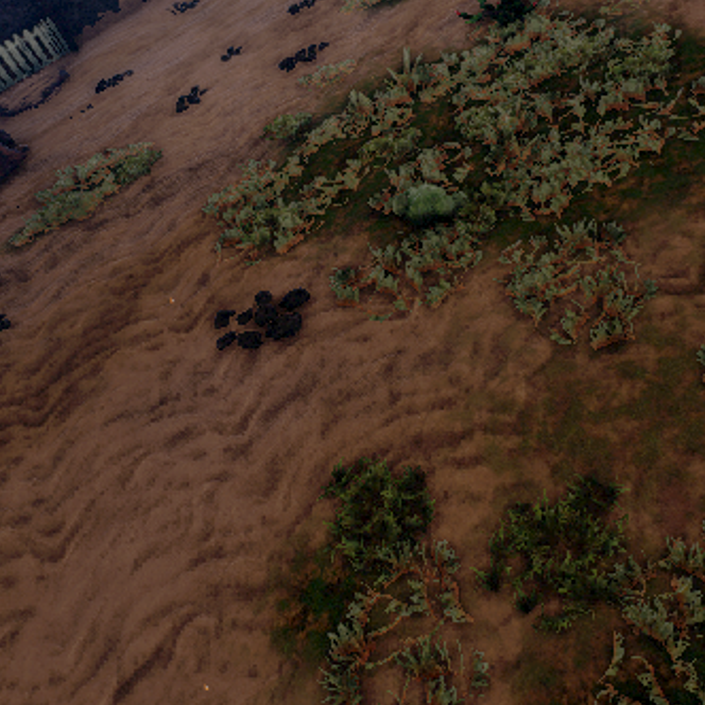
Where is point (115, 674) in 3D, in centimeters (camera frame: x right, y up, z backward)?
(-126, -166, -397)

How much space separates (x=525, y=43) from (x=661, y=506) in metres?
5.44

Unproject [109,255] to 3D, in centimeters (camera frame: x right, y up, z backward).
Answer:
(-269, 112, -750)

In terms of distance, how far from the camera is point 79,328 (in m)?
6.57

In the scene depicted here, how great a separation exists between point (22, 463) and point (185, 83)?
763 centimetres

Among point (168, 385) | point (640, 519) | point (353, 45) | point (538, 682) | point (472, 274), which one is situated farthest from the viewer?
point (353, 45)

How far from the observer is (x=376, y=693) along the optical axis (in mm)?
3345

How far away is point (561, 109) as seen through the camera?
5918 millimetres

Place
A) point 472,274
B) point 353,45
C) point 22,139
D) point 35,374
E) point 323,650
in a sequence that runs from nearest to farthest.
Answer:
point 323,650 → point 472,274 → point 35,374 → point 353,45 → point 22,139

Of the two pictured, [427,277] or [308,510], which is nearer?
[308,510]

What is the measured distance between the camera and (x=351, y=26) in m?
9.77

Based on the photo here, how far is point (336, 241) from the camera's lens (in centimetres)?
591

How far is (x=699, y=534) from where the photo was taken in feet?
10.4

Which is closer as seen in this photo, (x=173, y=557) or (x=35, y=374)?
(x=173, y=557)

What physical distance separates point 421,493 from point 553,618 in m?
0.87

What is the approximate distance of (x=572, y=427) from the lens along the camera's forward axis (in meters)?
3.76

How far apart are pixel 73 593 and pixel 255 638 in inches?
56.0

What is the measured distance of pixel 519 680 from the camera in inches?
122

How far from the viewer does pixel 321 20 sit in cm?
1052

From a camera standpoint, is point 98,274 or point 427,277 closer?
point 427,277

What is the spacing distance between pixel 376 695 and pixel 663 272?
2863mm

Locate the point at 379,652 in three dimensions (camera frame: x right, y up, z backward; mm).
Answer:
(128, -1365, -3459)

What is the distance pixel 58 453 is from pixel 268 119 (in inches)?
194
